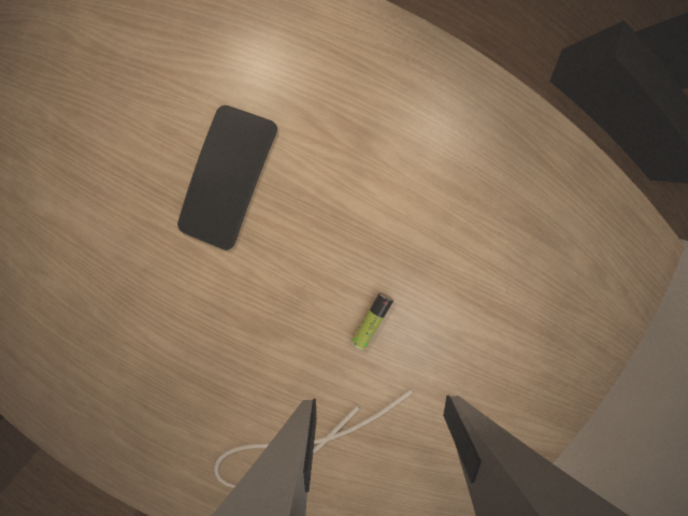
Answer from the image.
1. Is pixel <271, 398> located more distant from the camera compared to pixel <599, 0>? Write 1 for yes and 0 for no.
0
2. Looking at this photo, what's the depth of the battery at <372, 320>, in inches? No need to be exact.
14 inches.
3. Estimate the distance that separates the battery at <372, 320> and pixel <27, 468>. Use inches. No need to be exact.
72 inches.
4. Depth to the phone at <226, 176>, please. Use inches. No need to be exact.
13 inches.
